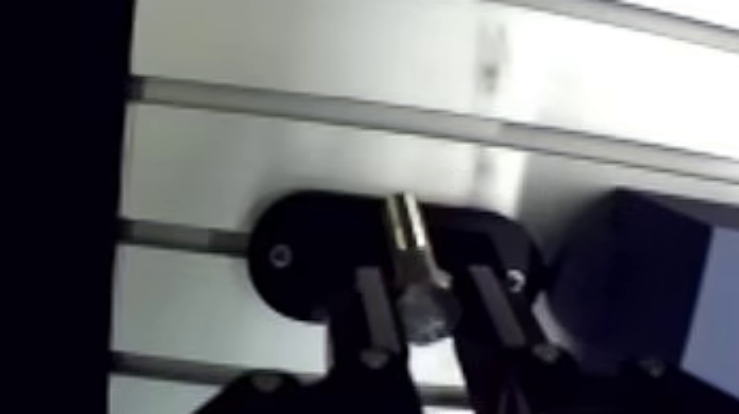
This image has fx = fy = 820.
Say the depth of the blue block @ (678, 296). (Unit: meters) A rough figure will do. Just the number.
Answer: 0.24
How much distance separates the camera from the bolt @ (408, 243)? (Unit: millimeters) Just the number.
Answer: 187
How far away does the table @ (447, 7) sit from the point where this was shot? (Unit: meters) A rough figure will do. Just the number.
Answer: 0.27
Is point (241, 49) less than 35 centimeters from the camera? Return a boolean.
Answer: true
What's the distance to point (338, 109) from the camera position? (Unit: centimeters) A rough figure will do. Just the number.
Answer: 28
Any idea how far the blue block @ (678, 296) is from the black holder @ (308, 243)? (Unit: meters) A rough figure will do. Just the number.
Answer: 0.12
